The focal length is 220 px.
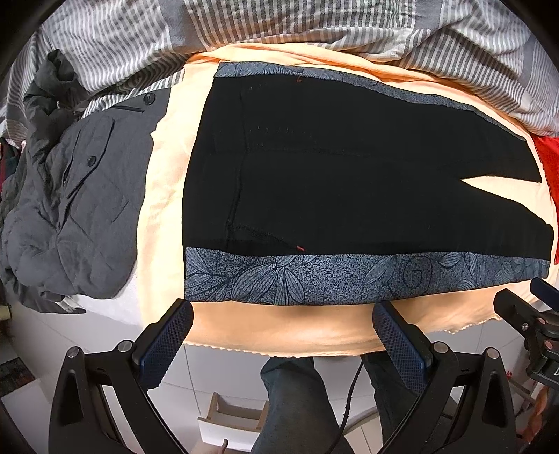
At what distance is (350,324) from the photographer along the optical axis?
24.9 centimetres

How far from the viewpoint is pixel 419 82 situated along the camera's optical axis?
0.890 ft

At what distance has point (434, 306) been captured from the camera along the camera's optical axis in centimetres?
24.8

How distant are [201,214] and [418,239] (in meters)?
0.268

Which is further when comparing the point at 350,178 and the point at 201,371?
the point at 201,371

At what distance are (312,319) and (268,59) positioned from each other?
1.301 feet

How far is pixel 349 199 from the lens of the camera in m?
0.241

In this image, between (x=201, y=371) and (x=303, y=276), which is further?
(x=201, y=371)

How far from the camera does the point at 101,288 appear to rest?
0.245 meters

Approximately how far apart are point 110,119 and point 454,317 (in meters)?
0.707

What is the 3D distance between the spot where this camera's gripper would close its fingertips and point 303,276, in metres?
0.105

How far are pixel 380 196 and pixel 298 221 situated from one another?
10.9cm

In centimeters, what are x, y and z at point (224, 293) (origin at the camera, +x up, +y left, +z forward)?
(-5.7, 5.8, 22.1)

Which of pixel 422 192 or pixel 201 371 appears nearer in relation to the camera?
pixel 422 192

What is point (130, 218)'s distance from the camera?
25.2 centimetres

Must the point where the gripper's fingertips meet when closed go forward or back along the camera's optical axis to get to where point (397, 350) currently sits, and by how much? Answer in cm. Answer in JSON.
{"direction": "back", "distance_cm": 5.4}

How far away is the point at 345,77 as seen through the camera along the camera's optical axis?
0.266m

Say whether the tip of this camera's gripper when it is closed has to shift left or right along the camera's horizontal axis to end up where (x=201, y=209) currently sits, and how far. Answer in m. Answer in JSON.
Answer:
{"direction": "left", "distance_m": 0.086}

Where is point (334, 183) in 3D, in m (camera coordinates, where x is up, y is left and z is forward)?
(0.065, -0.065, 0.243)

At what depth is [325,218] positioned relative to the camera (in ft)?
0.784

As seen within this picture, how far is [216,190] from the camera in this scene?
23.3cm

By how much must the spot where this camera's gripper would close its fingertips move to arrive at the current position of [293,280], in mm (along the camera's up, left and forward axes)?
(-10, -16, 100)

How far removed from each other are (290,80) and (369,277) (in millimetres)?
297

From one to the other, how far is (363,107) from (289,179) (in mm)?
173

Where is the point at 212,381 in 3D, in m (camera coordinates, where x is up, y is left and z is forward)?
(-0.659, 0.309, 0.812)
